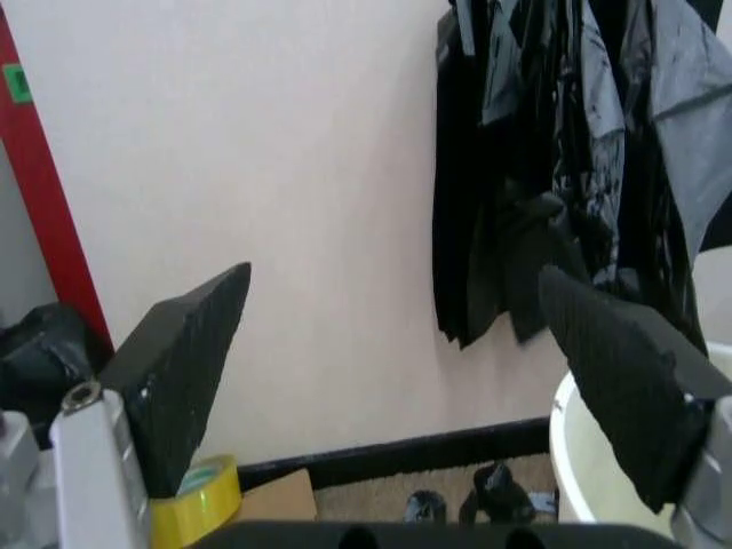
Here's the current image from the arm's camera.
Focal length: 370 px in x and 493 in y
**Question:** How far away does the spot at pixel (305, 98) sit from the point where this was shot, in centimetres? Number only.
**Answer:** 43.3

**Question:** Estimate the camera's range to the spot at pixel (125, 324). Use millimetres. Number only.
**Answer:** 503

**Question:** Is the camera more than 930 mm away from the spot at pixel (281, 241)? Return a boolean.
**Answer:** false

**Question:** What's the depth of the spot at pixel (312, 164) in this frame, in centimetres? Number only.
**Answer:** 45.6

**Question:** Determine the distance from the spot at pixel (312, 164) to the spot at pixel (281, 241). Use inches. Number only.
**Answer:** 3.4

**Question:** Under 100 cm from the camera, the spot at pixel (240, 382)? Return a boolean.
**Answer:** true

